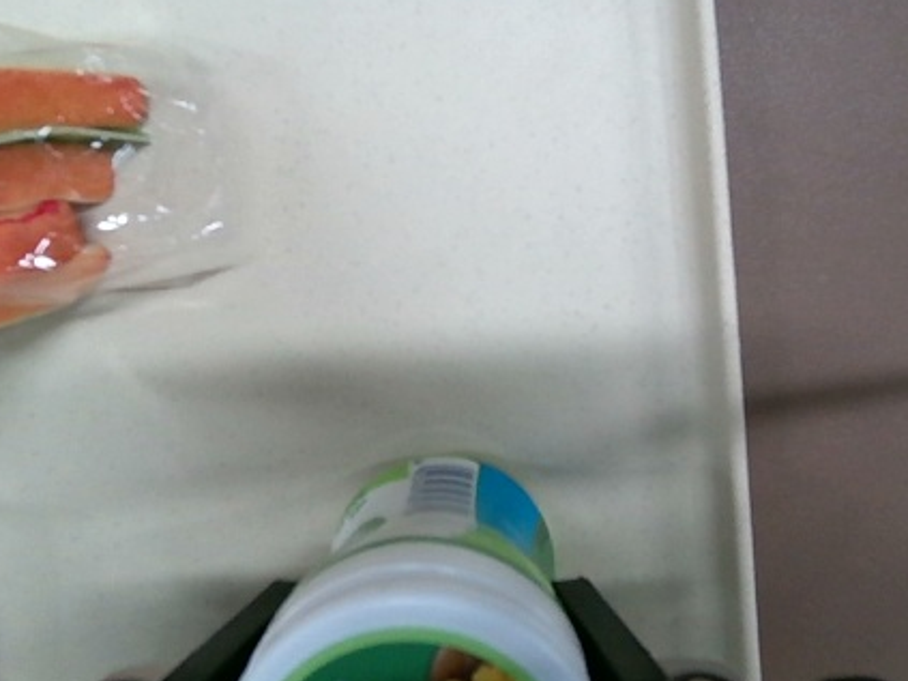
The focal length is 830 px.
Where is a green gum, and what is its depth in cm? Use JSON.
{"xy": [421, 658], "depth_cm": 11.1}
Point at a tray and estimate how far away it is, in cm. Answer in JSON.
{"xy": [438, 59], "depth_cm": 18.4}
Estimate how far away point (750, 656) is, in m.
0.19
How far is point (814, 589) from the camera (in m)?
0.20
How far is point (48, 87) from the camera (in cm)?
16.0
